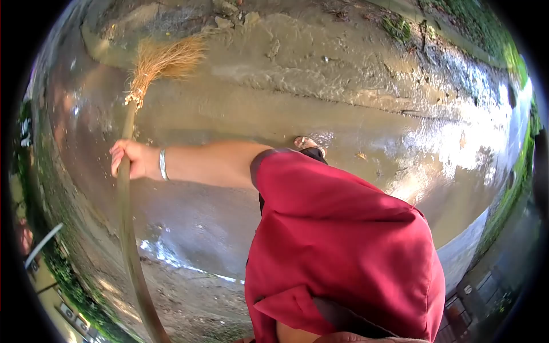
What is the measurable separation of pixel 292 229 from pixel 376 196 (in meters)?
0.10

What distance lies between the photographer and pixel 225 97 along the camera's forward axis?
1126mm

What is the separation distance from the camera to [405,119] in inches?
49.73

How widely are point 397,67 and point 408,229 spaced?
1695mm

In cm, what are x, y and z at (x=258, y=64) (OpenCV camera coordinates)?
(-15.2, -78.8, 108.1)

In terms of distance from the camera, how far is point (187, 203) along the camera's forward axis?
1.46 meters

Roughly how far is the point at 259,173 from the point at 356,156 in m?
1.22

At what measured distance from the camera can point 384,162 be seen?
138.1cm

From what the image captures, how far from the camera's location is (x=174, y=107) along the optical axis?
1.16m

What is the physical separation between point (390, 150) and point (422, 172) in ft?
2.03

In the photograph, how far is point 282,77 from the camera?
1.14m

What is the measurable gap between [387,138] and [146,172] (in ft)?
5.31

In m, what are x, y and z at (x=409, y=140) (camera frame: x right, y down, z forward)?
(1.252, -0.322, 1.337)

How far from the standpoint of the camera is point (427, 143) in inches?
53.61

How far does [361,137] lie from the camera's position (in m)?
1.28

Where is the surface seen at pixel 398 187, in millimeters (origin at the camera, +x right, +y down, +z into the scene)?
(1194, 131, 1473)

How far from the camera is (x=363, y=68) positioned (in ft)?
3.66
